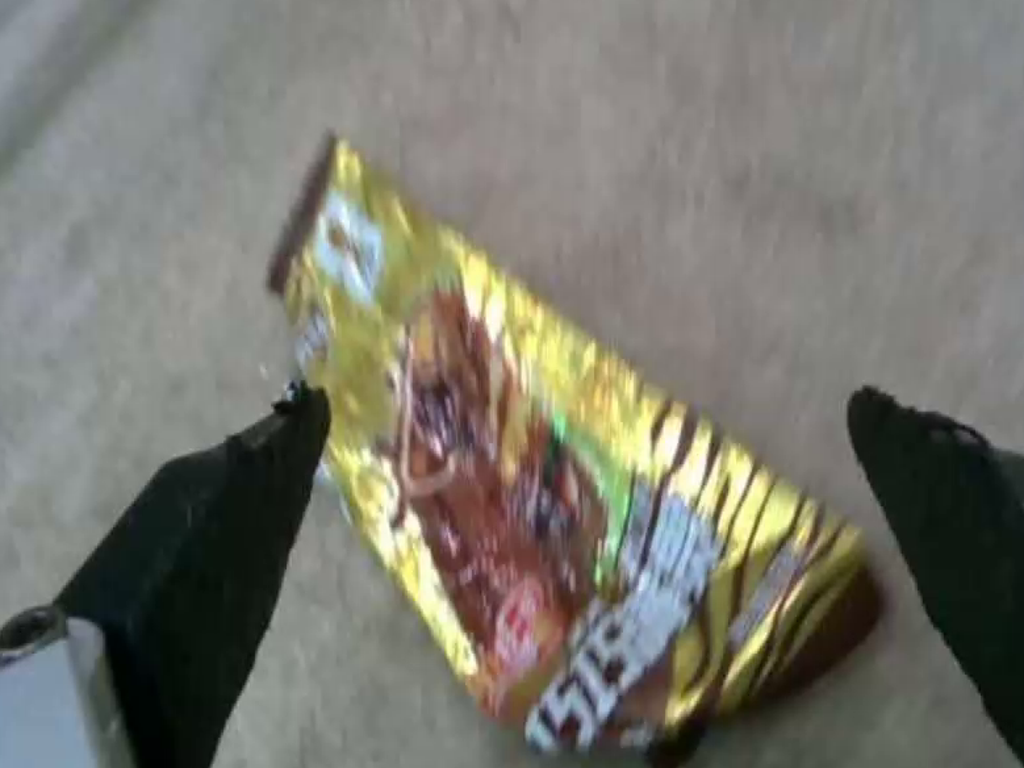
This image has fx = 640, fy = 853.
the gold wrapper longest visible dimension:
0.17 metres
